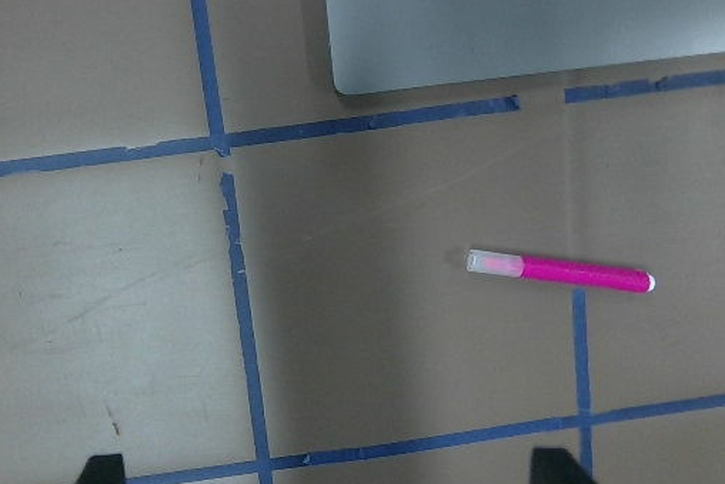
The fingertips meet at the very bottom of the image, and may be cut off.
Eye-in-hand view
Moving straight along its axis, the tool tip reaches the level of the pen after 305 millimeters.
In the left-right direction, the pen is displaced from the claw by 185 millimeters to the right.
